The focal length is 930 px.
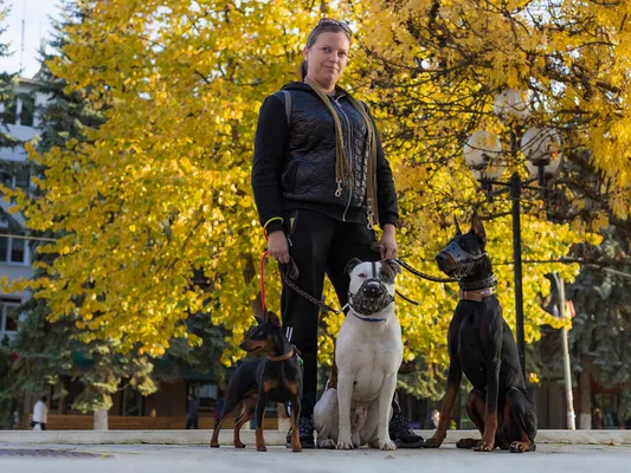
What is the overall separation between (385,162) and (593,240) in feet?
40.4

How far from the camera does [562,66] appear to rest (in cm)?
1067

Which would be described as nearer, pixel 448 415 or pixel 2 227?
pixel 448 415

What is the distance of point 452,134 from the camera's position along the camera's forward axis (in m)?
12.9

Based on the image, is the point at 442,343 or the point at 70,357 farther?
the point at 70,357

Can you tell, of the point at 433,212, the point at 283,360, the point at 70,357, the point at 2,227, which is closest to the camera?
the point at 283,360

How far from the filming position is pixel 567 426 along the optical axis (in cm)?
3440

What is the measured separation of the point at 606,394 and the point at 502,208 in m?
31.0

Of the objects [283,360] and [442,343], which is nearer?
[283,360]

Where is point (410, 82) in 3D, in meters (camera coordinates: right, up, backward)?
(1.43, 2.33, -13.93)

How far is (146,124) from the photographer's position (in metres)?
16.7

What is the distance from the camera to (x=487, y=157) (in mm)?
12295

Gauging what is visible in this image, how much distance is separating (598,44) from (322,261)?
5449 mm

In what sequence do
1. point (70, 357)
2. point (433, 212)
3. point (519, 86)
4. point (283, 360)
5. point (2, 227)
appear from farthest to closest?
1. point (2, 227)
2. point (70, 357)
3. point (433, 212)
4. point (519, 86)
5. point (283, 360)

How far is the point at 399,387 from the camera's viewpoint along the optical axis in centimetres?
3409

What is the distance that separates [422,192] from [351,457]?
27.6 ft

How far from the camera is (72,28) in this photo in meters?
18.3

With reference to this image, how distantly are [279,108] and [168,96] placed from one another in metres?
11.1

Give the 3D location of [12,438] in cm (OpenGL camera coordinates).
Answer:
(-216, -144, -660)

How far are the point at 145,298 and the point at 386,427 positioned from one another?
12.1 metres

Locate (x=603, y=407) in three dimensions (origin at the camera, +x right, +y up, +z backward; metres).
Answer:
(13.50, -8.03, -43.43)

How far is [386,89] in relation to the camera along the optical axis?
40.3 feet

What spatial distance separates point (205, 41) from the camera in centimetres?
1706
